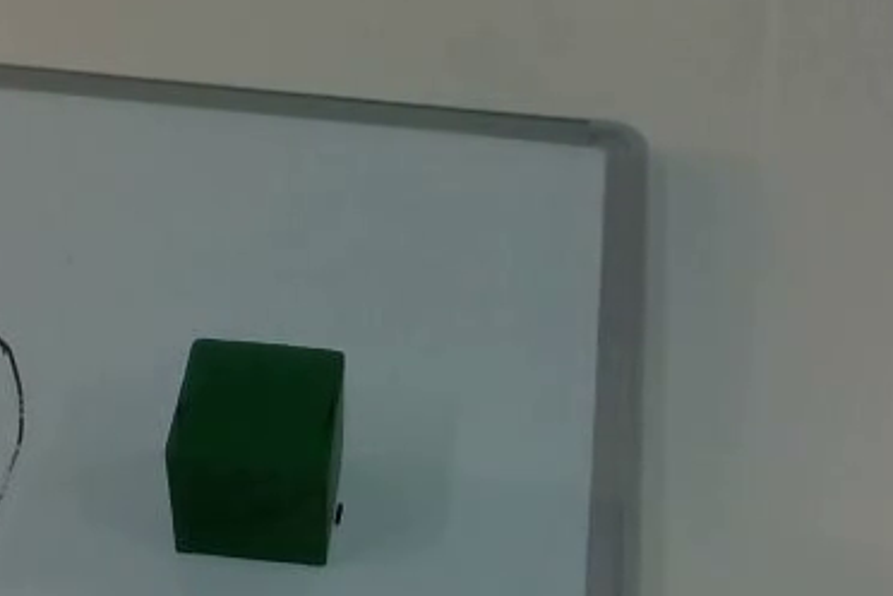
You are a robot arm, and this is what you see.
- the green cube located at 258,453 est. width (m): 0.051
